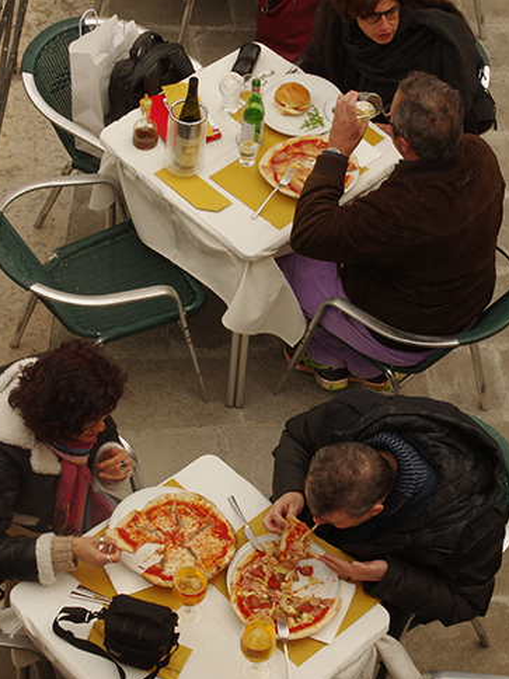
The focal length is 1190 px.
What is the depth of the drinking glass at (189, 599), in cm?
335.5
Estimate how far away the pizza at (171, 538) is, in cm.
347.3
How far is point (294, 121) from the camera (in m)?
4.828
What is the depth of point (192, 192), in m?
4.449
